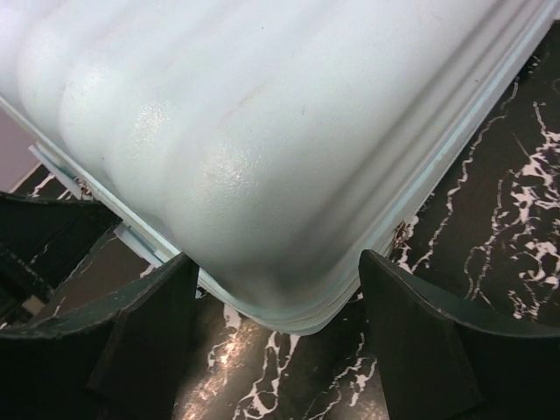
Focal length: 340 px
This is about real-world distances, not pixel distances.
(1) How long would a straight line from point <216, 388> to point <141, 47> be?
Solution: approx 11.0 in
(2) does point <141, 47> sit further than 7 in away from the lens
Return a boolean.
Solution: False
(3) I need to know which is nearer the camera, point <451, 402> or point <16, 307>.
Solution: Looks like point <451, 402>.
